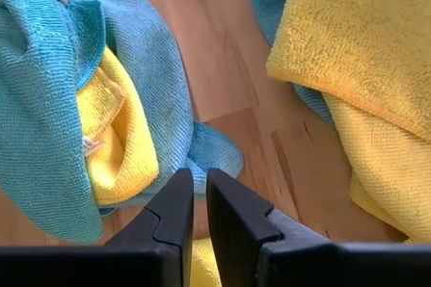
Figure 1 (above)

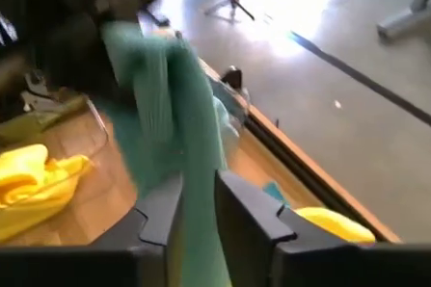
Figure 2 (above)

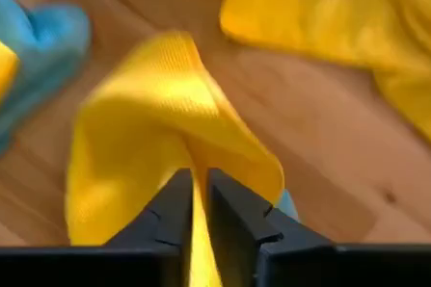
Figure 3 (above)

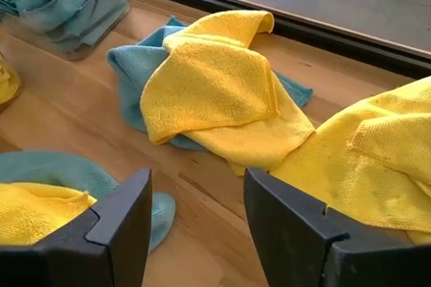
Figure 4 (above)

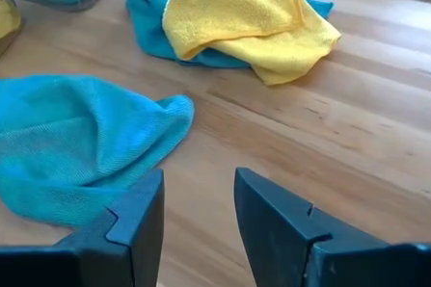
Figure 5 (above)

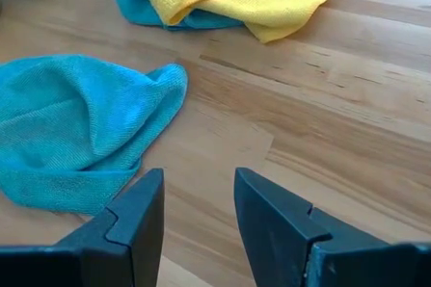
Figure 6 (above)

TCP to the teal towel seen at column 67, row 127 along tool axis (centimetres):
18
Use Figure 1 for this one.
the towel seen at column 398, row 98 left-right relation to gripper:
right
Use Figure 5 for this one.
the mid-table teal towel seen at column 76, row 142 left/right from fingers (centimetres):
11 left
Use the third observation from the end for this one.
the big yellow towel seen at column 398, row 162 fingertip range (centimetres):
25
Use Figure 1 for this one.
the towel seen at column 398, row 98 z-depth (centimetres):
17
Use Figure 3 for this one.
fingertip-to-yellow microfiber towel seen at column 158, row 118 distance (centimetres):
8
